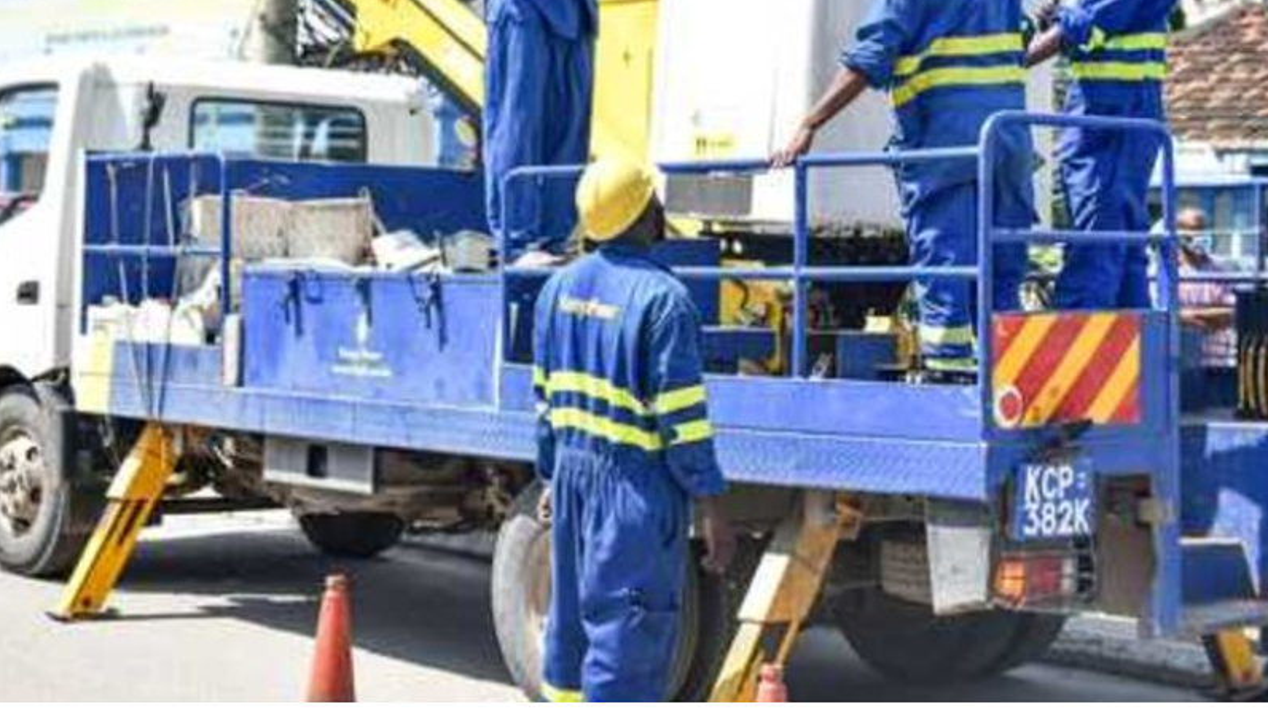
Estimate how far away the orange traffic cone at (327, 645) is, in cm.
686.7
